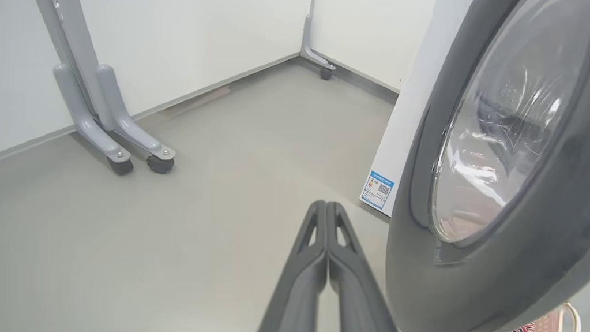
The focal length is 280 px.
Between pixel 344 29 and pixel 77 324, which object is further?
pixel 344 29

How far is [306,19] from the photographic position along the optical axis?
4.060 ft

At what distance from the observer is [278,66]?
1207 mm

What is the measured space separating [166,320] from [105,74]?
57.6cm

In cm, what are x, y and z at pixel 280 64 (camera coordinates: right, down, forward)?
(-5.4, -42.6, 122.1)

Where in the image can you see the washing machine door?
[529, 280]

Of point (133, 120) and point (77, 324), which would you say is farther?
point (133, 120)

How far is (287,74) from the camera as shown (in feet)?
3.776

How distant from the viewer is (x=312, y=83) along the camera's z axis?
115.2 cm

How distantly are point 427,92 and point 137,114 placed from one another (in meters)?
0.746

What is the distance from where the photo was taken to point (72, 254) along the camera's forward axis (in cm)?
51.0

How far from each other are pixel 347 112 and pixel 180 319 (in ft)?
2.733

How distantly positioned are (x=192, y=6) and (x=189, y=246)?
0.654 metres

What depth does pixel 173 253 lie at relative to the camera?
54.9 centimetres

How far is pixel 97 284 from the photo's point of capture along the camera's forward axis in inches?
19.20

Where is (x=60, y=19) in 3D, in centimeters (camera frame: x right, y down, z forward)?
(-48.4, -30.4, 62.3)

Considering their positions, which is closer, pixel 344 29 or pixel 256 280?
pixel 256 280

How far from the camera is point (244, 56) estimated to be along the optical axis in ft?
3.513
